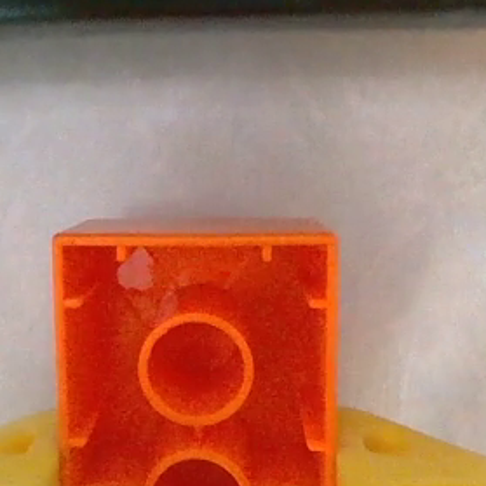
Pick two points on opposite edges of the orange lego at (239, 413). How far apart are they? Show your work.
Physical size ~ 3.1 cm
Endpoints: (60, 413), (337, 413)
Size in the image = 337 - 60 = 277 px
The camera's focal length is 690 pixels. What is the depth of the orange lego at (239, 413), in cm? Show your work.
Depth = focal length * physical size / size in the image = 690 * 3.1 / 277 = 7.7 cm
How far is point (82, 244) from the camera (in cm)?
7.6
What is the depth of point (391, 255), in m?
0.105
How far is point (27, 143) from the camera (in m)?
0.109
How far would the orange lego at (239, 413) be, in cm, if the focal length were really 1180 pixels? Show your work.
Depth = focal length * physical size / size in the image = 1180 * 3.1 / 277 = 13.2 cm
